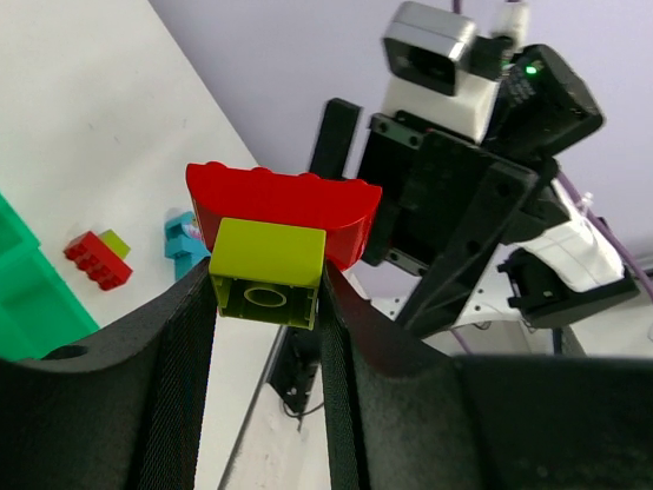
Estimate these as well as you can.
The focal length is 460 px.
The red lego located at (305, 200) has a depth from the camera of 14.3 centimeters.
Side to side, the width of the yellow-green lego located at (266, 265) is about 3.1 centimeters.
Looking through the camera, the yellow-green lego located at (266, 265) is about 12.9 centimeters away.
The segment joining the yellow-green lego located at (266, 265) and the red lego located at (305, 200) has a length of 2.6 centimeters.
